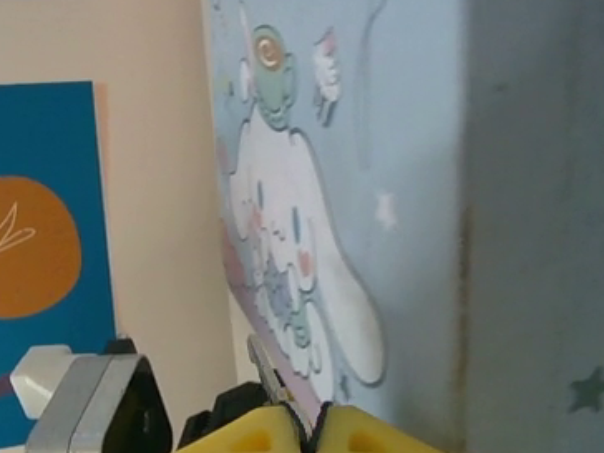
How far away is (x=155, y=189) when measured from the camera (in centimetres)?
79.2

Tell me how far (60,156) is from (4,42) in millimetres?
147

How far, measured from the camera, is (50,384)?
20.0cm

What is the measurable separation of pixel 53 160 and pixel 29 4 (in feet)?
0.613

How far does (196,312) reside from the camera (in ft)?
2.631

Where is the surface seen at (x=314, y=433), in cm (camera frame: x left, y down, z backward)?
(-0.2, 2.6, -8.3)

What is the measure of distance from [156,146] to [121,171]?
5.2 cm

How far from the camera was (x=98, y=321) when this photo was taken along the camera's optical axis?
2.530ft

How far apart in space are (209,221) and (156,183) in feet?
0.261

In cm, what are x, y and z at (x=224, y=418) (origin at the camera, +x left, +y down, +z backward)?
(3.0, 7.4, -25.2)

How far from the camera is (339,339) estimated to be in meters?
0.131

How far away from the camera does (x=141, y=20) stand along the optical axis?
794 mm

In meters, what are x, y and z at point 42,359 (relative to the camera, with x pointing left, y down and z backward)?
(0.084, 0.043, -0.211)

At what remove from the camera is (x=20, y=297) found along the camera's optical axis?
749 mm

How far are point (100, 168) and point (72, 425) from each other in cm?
63.3

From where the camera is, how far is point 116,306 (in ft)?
2.548

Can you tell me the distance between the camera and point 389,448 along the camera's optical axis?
3.12 inches
